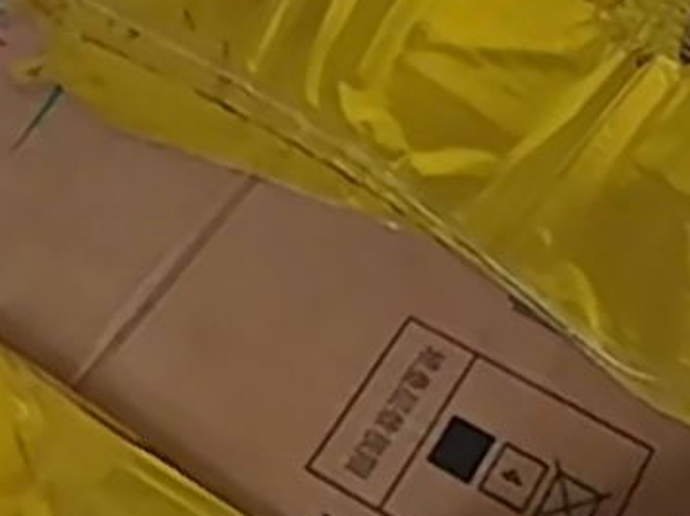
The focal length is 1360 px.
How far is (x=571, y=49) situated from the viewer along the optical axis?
0.537m

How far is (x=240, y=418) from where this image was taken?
0.437 meters

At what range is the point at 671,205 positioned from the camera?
1.632 feet

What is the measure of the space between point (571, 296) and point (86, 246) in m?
0.168

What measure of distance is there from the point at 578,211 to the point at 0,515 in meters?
0.218

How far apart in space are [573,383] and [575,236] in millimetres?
56

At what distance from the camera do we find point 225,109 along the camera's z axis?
19.84 inches

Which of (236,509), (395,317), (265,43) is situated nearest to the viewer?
(236,509)

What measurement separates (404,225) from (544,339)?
2.53 inches

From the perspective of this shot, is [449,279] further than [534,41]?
No

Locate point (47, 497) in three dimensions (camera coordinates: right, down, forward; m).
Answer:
(-0.088, 0.070, 0.413)

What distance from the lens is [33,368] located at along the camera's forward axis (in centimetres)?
43.7

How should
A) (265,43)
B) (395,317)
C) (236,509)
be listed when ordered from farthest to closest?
1. (265,43)
2. (395,317)
3. (236,509)

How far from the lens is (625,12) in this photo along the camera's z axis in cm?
55.8

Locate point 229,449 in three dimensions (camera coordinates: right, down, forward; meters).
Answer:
(-0.036, 0.059, 0.431)

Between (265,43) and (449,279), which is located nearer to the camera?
(449,279)

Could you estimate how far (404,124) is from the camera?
1.643ft

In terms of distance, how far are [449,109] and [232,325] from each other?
0.395ft

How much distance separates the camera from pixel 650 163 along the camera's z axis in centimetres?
50.5

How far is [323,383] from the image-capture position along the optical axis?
445mm

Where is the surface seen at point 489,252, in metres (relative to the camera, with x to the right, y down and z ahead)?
(0.050, -0.002, 0.473)

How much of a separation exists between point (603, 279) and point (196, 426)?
0.148 metres

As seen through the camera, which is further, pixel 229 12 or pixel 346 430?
pixel 229 12
